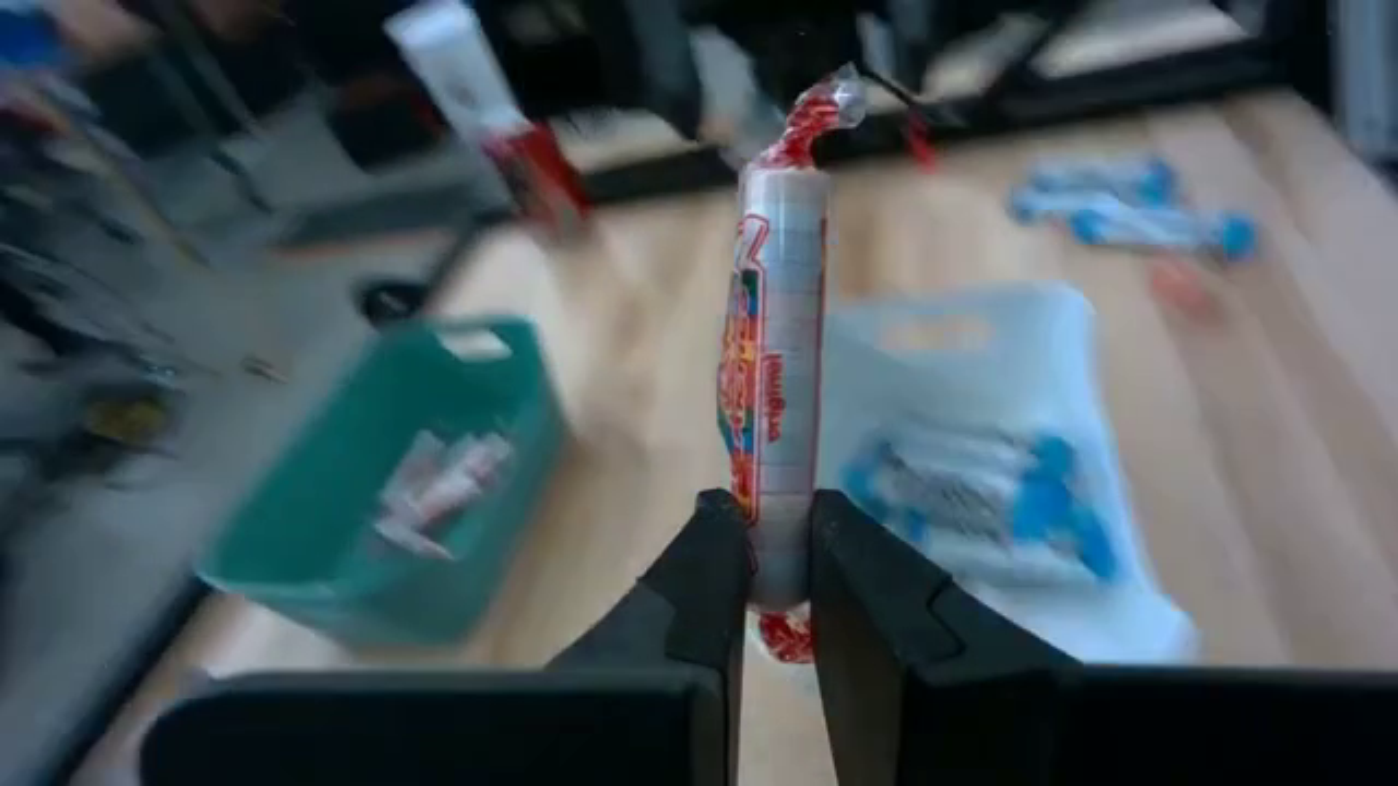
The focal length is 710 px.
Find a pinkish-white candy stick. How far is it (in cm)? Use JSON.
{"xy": [776, 372], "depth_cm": 10.2}
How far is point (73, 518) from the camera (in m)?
2.28
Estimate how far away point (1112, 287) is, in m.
0.43
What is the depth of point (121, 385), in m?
2.81
